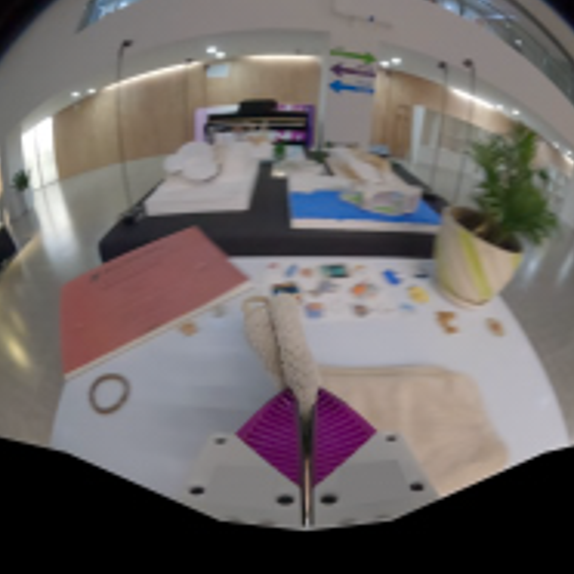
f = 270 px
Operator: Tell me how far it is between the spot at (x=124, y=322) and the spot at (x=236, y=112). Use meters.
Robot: approx 3.520 meters
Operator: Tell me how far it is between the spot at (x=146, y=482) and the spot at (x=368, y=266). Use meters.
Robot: approx 0.525 meters
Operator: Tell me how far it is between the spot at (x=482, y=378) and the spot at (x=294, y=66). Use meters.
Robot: approx 5.530 meters
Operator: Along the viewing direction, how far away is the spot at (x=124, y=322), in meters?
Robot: Estimated at 0.384 meters.
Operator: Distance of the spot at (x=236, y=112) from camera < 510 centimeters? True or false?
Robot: true
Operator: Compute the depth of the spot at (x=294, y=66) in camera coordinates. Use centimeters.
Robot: It's roughly 379.3 centimeters from the lens.
